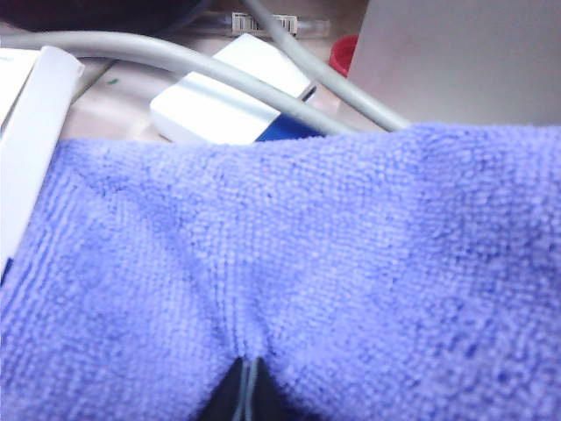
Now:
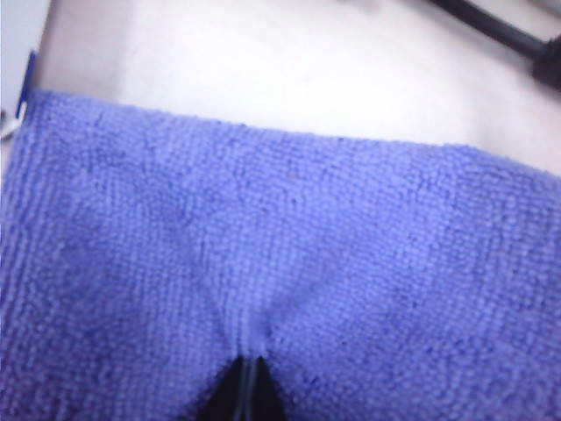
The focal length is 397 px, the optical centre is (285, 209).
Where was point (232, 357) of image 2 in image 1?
moved
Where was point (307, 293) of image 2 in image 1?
moved
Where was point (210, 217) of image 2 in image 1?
moved
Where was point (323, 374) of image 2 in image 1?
moved
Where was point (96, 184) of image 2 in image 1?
moved
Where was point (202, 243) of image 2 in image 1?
moved
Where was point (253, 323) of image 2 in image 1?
moved
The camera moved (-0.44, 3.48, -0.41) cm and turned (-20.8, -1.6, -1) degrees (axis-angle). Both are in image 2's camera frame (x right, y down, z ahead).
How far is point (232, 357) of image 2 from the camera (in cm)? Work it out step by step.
Same point in image 1: it moved, so can't triangulate
Depth ≈ 10.1 cm
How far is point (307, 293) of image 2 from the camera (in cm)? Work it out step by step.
Same point in image 1: it moved, so can't triangulate
Depth ≈ 10.9 cm
